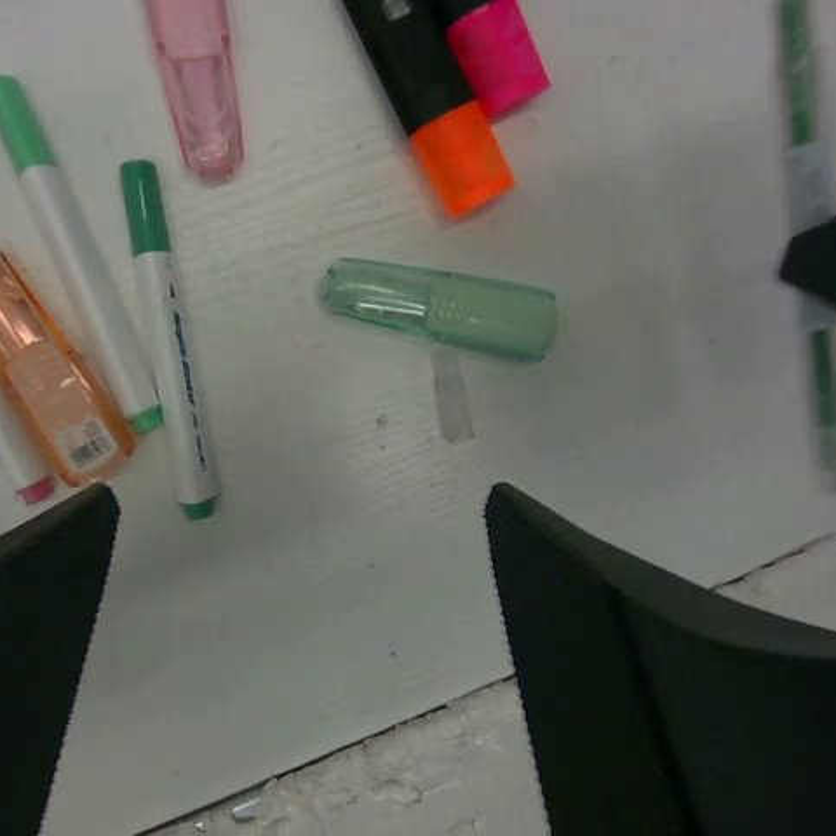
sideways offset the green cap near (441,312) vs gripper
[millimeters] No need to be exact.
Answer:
Right 48mm
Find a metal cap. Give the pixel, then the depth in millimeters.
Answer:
Not in the image
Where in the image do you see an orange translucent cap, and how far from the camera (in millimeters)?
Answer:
(42,366), 220mm
